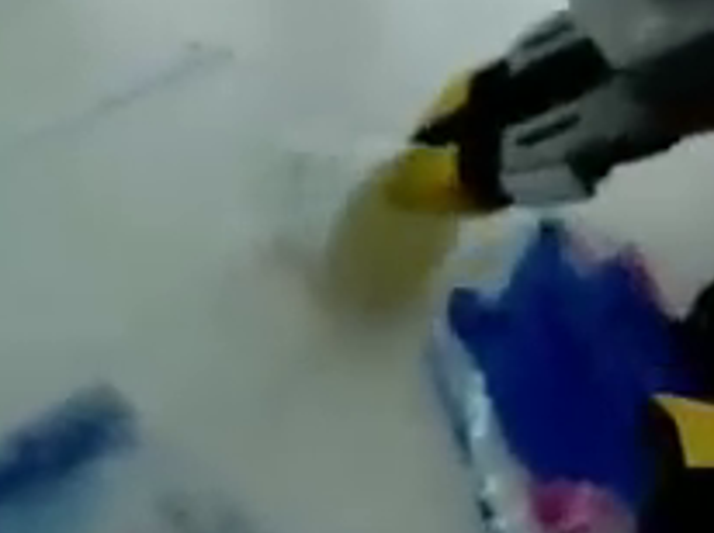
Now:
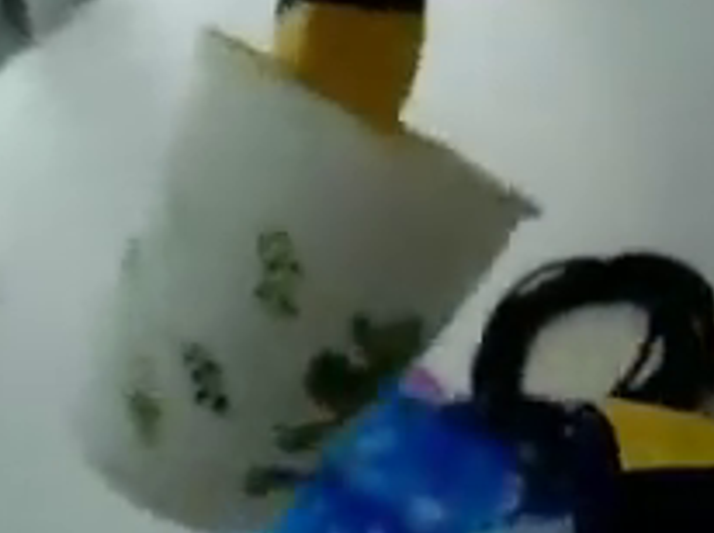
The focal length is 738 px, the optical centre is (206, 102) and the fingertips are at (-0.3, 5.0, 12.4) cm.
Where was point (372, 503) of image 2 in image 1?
[573, 392]
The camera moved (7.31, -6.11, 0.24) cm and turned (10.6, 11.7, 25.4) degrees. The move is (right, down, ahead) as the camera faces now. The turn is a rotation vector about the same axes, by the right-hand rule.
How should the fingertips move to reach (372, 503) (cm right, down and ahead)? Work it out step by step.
Same point in image 1: (573, 392)
Lens distortion: too large to triangulate
Depth by eye ≈ 22.7 cm
Right of the camera ≈ 5.8 cm
Down from the camera ≈ 14.1 cm
From the fingertips = (right, down, depth) − fingertips = (5.8, 14.1, 22.7) − (-0.3, 5.0, 12.4) = (6.1, 9.1, 10.3) cm
If I closed now, would that point be between the fingertips? no
